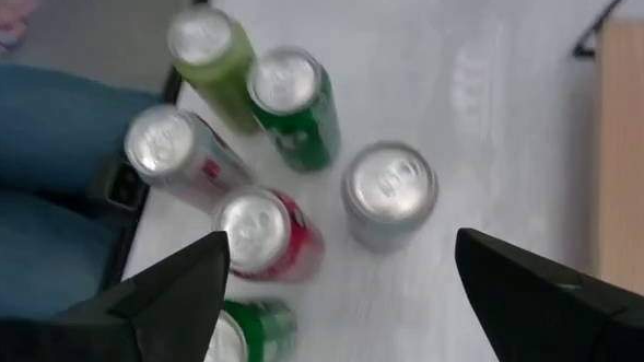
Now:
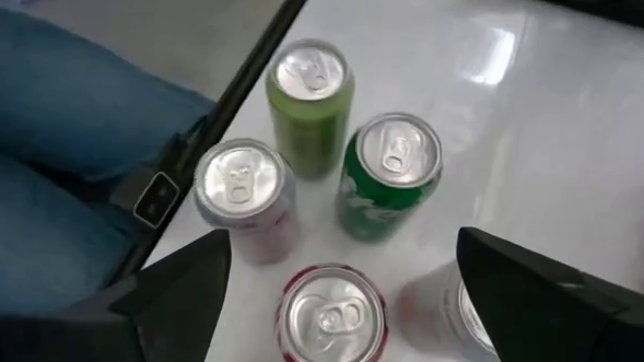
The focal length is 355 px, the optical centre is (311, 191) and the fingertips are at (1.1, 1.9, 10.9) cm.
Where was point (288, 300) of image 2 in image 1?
[215, 223]
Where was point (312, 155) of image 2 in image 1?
[243, 112]
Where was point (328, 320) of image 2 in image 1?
[247, 230]
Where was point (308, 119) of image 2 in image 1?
[219, 79]
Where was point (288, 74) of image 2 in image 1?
[187, 47]
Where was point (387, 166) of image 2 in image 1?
[279, 97]
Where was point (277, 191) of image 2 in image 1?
[193, 144]
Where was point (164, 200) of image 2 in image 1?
[134, 185]
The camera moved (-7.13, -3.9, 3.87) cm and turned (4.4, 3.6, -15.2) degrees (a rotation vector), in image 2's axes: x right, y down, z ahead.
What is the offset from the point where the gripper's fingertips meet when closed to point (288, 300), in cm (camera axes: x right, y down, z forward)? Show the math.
Same point in image 1: (215, 223)
Lens distortion: small
With the camera's turn undone = (215, 223) rotated by (-4.4, -3.6, 15.2) degrees = (181, 221)
Disparity in x = 181 - 288 = -107 px
Pixels from centre = 181 - 311 = -130 px
Depth = (focal length · move right - pixels from centre · move ahead) / disparity = (355 · (-7.13) - (-130) · 3.87) / (-107) = (-2531.15 - (-503.1)) / (-107) = -2028.05 / (-107) = 19.0 cm
Right of the camera = (x - centre x) · depth / focal length = (288 - 311) · 19.0 / 355 = -1.2 cm
Down from the camera = (y - centre y) · depth / focal length = (300 - 191) · 19.0 / 355 = 5.8 cm
From the fingertips = (right, down, depth) - fingertips = (-1.2, 5.8, 19.0) - (1.1, 1.9, 10.9) = (-2.3, 3.9, 8.1) cm
Between the fingers? no
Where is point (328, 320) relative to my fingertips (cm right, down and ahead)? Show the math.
Same point in image 1: (247, 230)
Lens distortion: small
With the camera's turn undone = (247, 230) rotated by (-4.4, -3.6, 15.2) degrees = (211, 237)
Disparity in x = 211 - 328 = -117 px
Pixels from centre = 211 - 311 = -100 px
Depth = (focal length · move right - pixels from centre · move ahead) / disparity = (355 · (-7.13) - (-100) · 3.87) / (-117) = (-2531.15 - (-387)) / (-117) = -2144.15 / (-117) = 18.3 cm
Right of the camera = (x - centre x) · depth / focal length = (328 - 311) · 18.3 / 355 = 0.9 cm
Down from the camera = (y - centre y) · depth / focal length = (320 - 191) · 18.3 / 355 = 6.6 cm
From the fingertips = (right, down, depth) - fingertips = (0.9, 6.6, 18.3) - (1.1, 1.9, 10.9) = (-0.2, 4.7, 7.4) cm
Between the fingers? no
